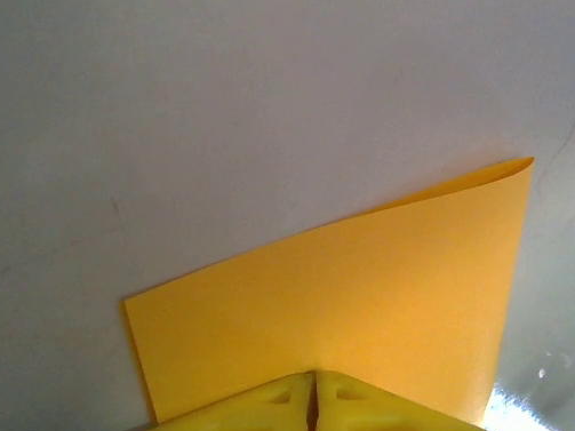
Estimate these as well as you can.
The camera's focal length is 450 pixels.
Work out how far the paper @ (348, 308) is from the camera's viewpoint.
about 3.6 inches
depth from camera for the surface at (548, 351)
about 6.5 inches
I want to know how far the surface at (297, 415) is from the camera.
about 2.8 inches
